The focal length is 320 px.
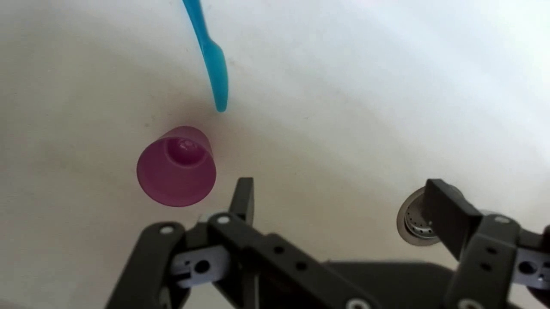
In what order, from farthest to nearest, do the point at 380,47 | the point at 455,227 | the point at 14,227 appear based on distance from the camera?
the point at 14,227, the point at 380,47, the point at 455,227

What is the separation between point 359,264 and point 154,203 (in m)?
0.373

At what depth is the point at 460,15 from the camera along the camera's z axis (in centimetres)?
36.8

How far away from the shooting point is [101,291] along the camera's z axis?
457mm

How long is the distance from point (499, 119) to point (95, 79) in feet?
1.674

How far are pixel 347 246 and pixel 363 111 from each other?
208 millimetres

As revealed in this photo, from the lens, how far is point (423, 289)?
0.084 metres

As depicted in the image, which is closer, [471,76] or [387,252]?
[471,76]

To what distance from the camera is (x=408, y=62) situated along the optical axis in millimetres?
386

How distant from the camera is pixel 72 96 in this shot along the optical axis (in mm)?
355

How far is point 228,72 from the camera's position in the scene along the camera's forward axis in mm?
367

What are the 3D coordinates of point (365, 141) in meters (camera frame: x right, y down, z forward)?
(0.118, -0.019, 0.421)

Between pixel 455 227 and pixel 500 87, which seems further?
pixel 500 87

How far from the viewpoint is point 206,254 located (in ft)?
0.370

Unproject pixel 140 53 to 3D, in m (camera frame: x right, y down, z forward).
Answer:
(-0.151, -0.113, 0.347)

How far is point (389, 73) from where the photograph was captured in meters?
0.389

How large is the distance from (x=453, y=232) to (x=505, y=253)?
0.145ft

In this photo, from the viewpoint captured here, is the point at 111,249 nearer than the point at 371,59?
No

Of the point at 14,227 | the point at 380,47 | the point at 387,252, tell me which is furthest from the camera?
the point at 387,252

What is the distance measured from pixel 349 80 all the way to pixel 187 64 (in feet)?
0.633

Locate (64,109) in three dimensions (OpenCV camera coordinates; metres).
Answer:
(-0.243, -0.053, 0.359)

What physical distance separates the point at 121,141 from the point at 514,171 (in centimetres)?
54.3

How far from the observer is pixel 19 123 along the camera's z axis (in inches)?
13.70
